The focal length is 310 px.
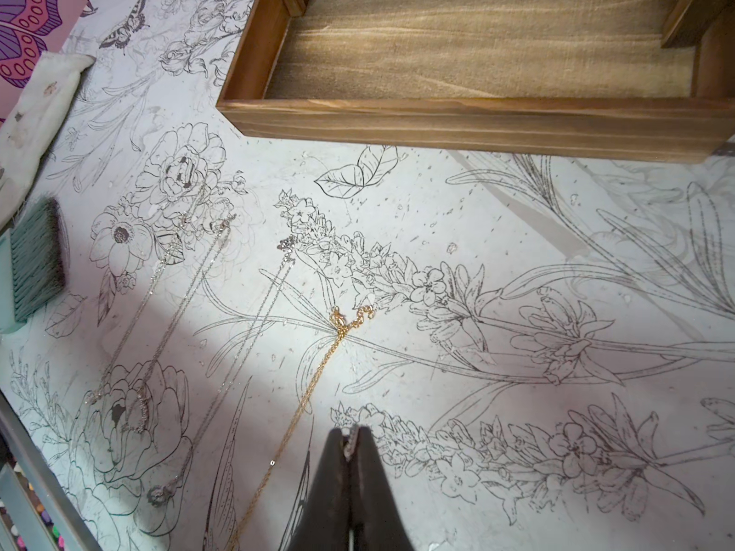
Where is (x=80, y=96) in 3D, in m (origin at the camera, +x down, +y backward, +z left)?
(-0.215, -0.371, 0.370)

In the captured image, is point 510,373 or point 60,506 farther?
point 60,506

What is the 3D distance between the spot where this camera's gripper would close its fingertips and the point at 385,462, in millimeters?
98

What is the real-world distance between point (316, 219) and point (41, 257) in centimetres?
31.1

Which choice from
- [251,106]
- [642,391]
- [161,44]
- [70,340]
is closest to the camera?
[642,391]

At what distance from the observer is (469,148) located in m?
0.204

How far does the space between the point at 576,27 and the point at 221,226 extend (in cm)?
28.0

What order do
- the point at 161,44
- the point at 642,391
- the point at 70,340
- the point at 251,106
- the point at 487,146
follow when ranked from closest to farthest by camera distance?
the point at 642,391 → the point at 487,146 → the point at 251,106 → the point at 70,340 → the point at 161,44

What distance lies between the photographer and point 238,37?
0.303 meters

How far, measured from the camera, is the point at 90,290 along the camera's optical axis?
283 mm

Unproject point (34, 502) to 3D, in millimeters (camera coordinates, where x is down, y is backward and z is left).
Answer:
(179, -246, 281)

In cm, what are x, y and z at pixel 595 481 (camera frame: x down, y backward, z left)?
(8.9, -15.3, -10.5)

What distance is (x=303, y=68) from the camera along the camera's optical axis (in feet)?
0.858

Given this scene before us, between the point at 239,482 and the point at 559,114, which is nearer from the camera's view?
the point at 559,114

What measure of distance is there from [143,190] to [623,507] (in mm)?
408

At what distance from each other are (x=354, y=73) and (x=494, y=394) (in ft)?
0.772

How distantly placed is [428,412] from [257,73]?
0.277 m

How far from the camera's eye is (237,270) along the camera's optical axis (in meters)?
0.238

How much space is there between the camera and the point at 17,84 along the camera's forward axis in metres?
0.443

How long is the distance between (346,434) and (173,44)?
420mm

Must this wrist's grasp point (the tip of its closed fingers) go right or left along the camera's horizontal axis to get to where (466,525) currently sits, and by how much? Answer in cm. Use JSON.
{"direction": "right", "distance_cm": 5.5}

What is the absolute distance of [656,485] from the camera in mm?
147

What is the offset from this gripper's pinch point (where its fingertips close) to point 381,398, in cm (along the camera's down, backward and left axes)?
(1.9, -9.1, -1.3)

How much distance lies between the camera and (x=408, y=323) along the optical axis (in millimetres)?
193

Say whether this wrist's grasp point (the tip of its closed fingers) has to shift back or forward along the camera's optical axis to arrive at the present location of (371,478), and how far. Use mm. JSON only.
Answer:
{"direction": "back", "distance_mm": 22}

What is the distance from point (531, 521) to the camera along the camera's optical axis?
0.155 metres

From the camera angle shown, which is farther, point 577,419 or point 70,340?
point 70,340
